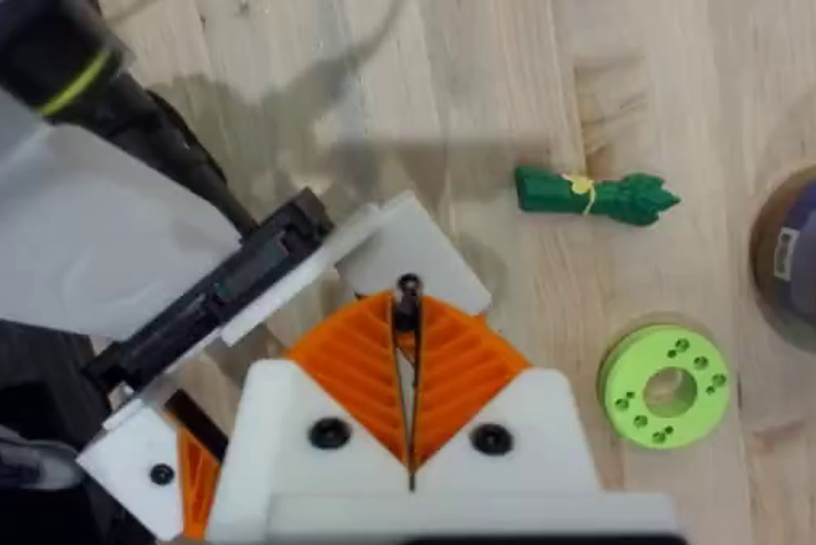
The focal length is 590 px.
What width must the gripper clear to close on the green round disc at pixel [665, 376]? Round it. 4in
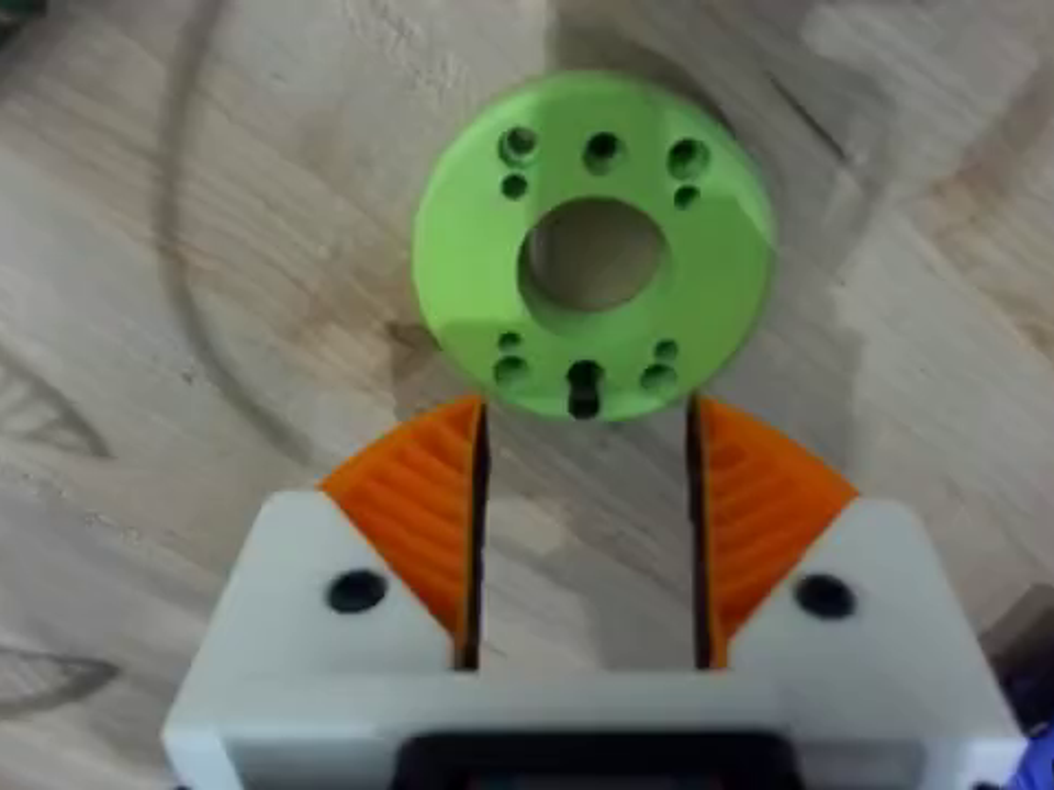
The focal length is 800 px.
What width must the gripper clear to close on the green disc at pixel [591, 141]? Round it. 3in
